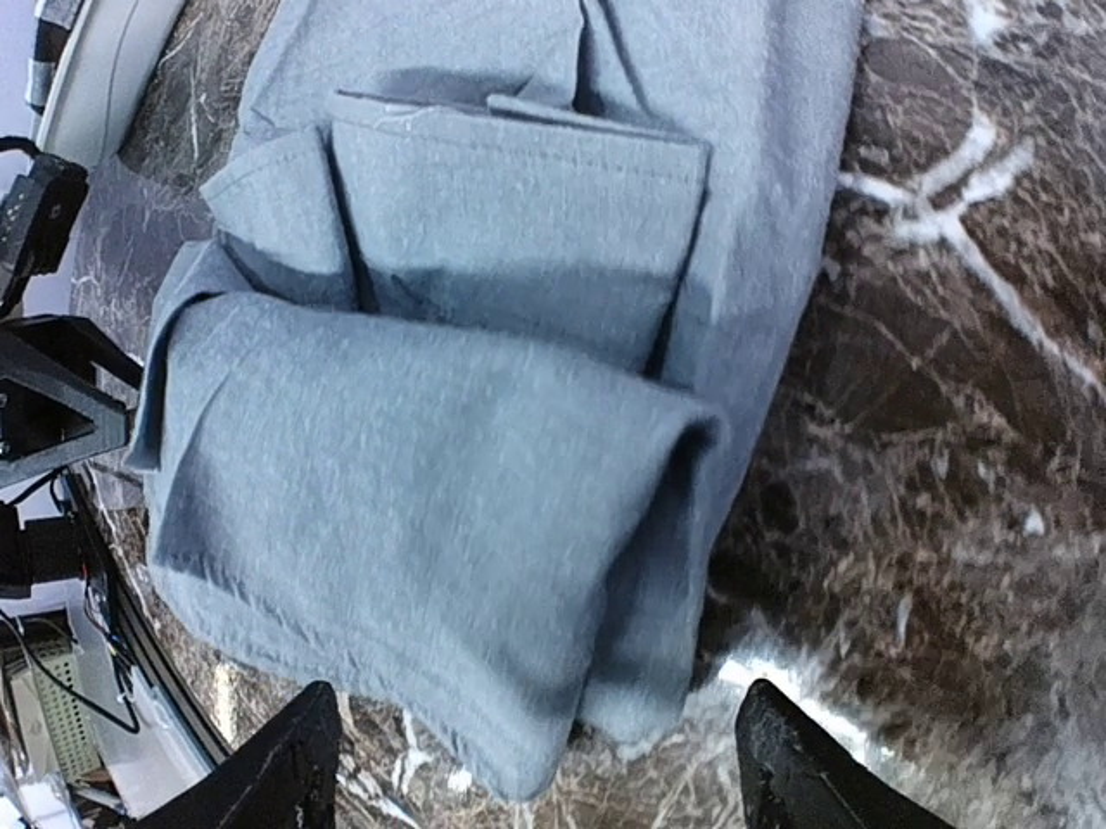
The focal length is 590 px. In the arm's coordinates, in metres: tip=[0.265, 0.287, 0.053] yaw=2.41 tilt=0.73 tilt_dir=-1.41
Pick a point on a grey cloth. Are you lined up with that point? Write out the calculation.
Grey cloth: at (467, 363)
Spot straight below the gripper: (560, 701)
Offset right in the image ≈ -0.017 m
Offset up in the image ≈ 0.060 m
Image right, in the arm's axes = (cos(yaw), sin(yaw)) = (cos(2.41), sin(2.41)) = (-0.744, 0.668)
Image up, in the arm's axes = (-sin(yaw), cos(yaw)) = (-0.668, -0.744)
Move = offset right × image right + offset up × image up = -0.017 × (-0.744, 0.668) + 0.060 × (-0.668, -0.744) = (-0.027, -0.056) m
Goal = tip + move = (0.265, 0.287) + (-0.027, -0.056) = (0.238, 0.231) m
Distance to move = √((-0.027)² + (-0.056)²) = 0.062 m
Lined up (within 0.02 m)? 0.062 ≥ 0.02, so no
